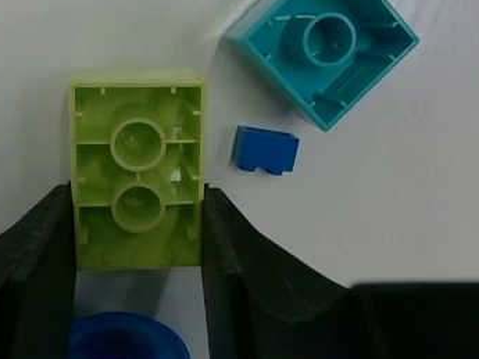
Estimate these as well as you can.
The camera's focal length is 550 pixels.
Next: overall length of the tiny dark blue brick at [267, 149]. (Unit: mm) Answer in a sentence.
A ruler laid along the tiny dark blue brick at [267, 149] would read about 17 millimetres.
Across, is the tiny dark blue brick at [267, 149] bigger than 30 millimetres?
no
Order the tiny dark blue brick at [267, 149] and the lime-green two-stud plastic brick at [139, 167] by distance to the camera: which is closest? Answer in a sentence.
For the tiny dark blue brick at [267, 149] versus the lime-green two-stud plastic brick at [139, 167], closer to the camera is the lime-green two-stud plastic brick.
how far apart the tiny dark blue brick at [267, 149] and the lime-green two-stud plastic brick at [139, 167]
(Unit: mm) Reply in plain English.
Straight-line distance, the tiny dark blue brick at [267, 149] to the lime-green two-stud plastic brick at [139, 167]: 41 millimetres.
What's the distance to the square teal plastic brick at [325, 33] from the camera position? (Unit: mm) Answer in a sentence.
Measured from the camera, the square teal plastic brick at [325, 33] is 132 millimetres away.
